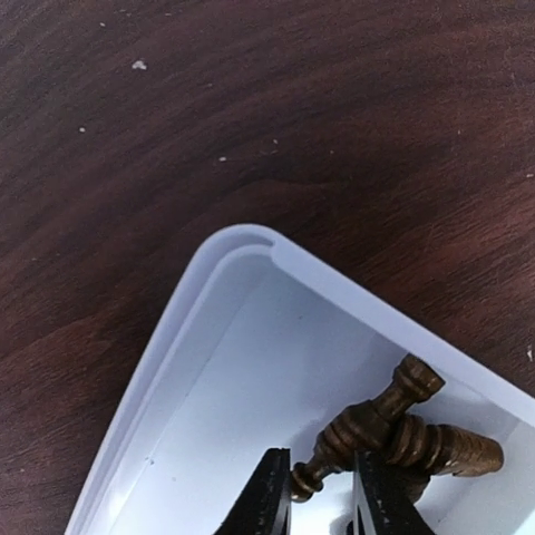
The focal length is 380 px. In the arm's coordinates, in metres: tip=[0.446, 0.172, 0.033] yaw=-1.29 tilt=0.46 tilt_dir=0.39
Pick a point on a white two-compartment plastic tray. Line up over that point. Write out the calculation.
White two-compartment plastic tray: at (266, 342)
Going straight down, the gripper lands at: (322, 460)
Error right in the image ≈ -0.016 m
Error up in the image ≈ 0.033 m
Image right, in the arm's axes = (cos(yaw), sin(yaw)) = (cos(-1.29), sin(-1.29)) = (0.277, -0.961)
Image up, in the arm's axes = (-sin(yaw), cos(yaw)) = (0.961, 0.277)
Move = error right × image right + error up × image up = -0.016 × (0.277, -0.961) + 0.033 × (0.961, 0.277) = (0.027, 0.025) m
Goal = tip + move = (0.446, 0.172) + (0.027, 0.025) = (0.473, 0.197) m
Distance to move = √(0.027² + 0.025²) = 0.037 m
Lined up already (within 0.02 m)? 0.037 ≥ 0.02, so no
